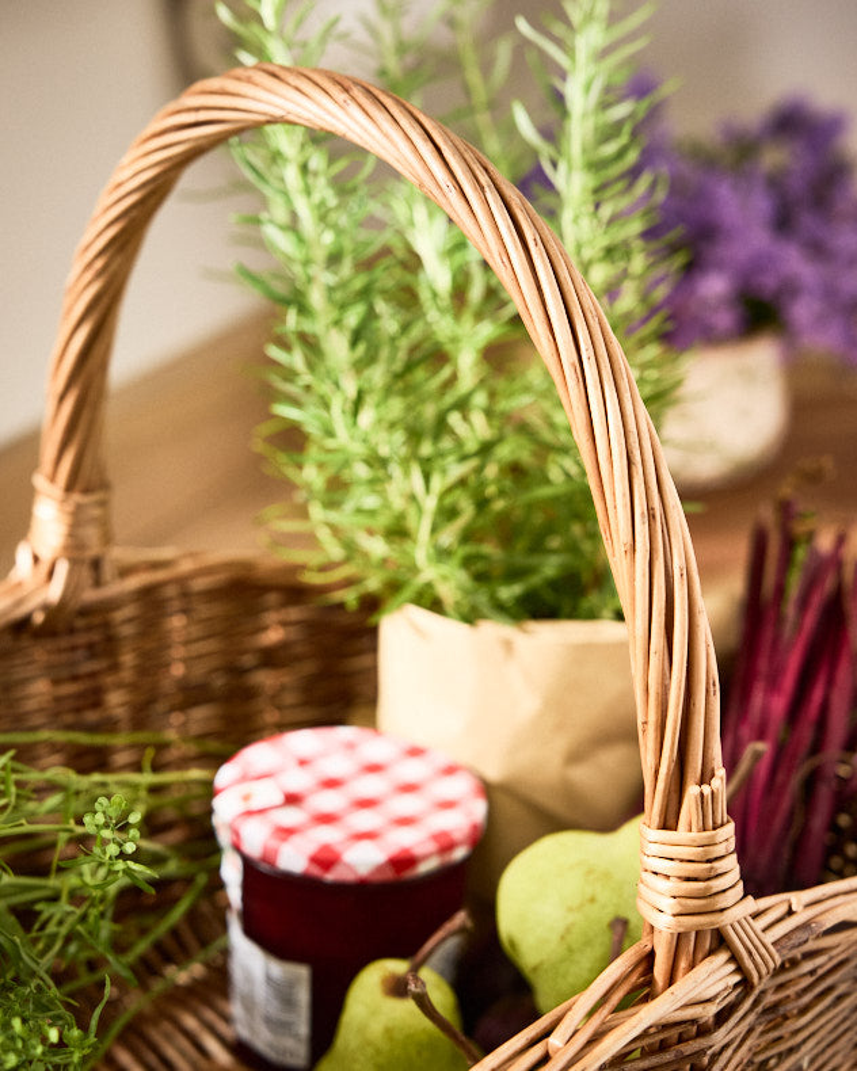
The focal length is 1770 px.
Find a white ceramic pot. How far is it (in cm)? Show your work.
Pixel: (727, 414)
Opposite edges: (688, 491), (768, 334)
Apparent size = sqrt((768 - 688)^2 + (491 - 334)^2) = 176 px
Physical size: about 8.3 cm
Distance = focal length * physical size / apparent size = 1770 * 8.3 / 176 = 83.5 cm
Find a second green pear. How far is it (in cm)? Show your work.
Pixel: (568, 907)
Opposite edges: (533, 998), (636, 816)
Apparent size = sqrt((636 - 533)^2 + (998 - 816)^2) = 209 px
Physical size: about 5.6 cm
Distance = focal length * physical size / apparent size = 1770 * 5.6 / 209 = 47.4 cm
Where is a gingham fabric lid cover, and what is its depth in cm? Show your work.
Pixel: (347, 804)
Opposite edges: (214, 793), (483, 815)
Apparent size = sqrt((483 - 214)^2 + (815 - 793)^2) = 270 px
Physical size: about 7.8 cm
Distance = focal length * physical size / apparent size = 1770 * 7.8 / 270 = 51.1 cm
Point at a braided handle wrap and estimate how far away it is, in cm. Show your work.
Pixel: (557, 343)
Opposite edges: (137, 140), (734, 913)
Apparent size = sqrt((734 - 137)^2 + (913 - 140)^2) = 977 px
Physical size: about 23.5 cm
Distance = focal length * physical size / apparent size = 1770 * 23.5 / 977 = 42.6 cm
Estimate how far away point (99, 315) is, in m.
0.538
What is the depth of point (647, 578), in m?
0.416
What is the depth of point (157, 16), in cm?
108.8
